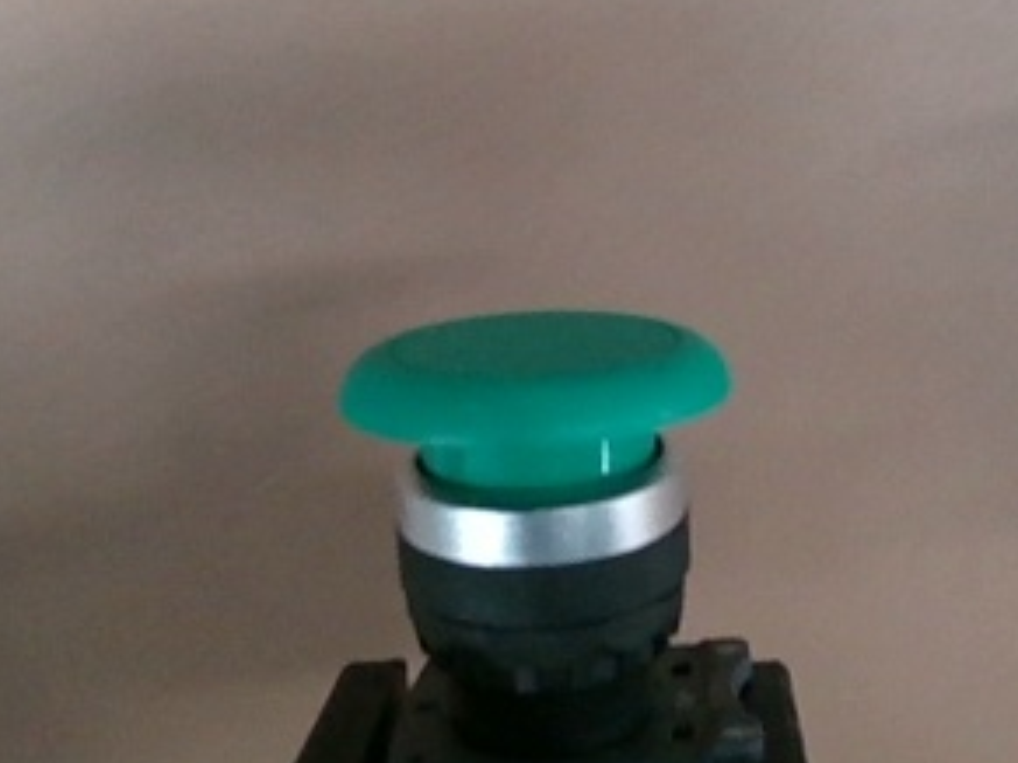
Q: Jaw opening for the green-capped button? Report lengths in millimeters. No need to be exact. Say it as you would aloud.
A: thirty-five millimetres
Q: How far is the green-capped button from where the picture was taken? Report lengths in millimeters. No need to be exact. Say it as you would aloud.
A: one hundred twenty-four millimetres
